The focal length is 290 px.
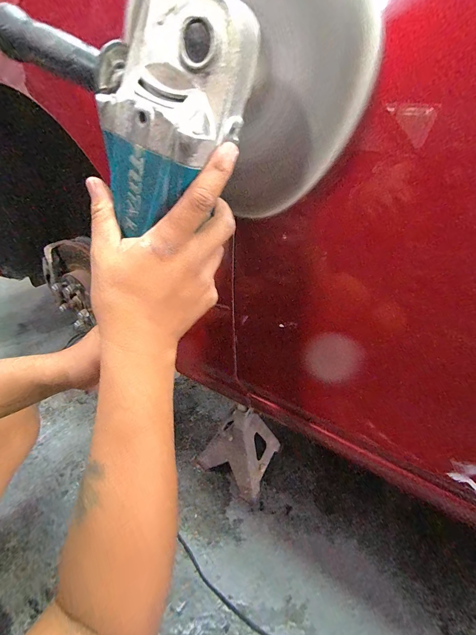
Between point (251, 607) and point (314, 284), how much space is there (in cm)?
63.0

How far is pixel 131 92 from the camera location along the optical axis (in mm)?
196

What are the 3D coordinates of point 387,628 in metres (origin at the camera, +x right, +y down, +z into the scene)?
(0.288, 0.597, 0.558)

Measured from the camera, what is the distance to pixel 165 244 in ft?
0.71

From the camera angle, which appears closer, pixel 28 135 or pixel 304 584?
pixel 304 584

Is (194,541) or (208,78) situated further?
(194,541)

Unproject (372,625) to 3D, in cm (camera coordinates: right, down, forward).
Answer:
(26.0, 59.5, 56.3)

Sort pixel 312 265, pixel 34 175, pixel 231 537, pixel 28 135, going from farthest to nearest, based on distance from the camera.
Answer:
pixel 34 175, pixel 28 135, pixel 231 537, pixel 312 265

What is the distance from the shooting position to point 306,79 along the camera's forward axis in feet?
0.80

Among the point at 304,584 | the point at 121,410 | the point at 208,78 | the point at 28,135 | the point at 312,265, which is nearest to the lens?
the point at 208,78

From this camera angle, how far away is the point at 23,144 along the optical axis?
764mm

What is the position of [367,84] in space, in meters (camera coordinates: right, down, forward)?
(0.103, -0.186, 0.233)

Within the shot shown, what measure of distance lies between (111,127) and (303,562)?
0.84 m

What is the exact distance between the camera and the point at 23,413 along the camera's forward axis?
0.56 m

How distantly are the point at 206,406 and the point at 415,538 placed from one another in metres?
0.64

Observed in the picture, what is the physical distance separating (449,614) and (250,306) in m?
0.75

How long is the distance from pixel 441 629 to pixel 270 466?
441mm

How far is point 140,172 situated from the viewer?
0.21m

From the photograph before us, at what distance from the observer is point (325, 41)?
0.761ft

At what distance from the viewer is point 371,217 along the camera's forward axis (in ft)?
1.30

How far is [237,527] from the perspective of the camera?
2.245 ft

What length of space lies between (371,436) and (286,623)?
1.514ft

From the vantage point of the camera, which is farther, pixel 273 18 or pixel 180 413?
pixel 180 413
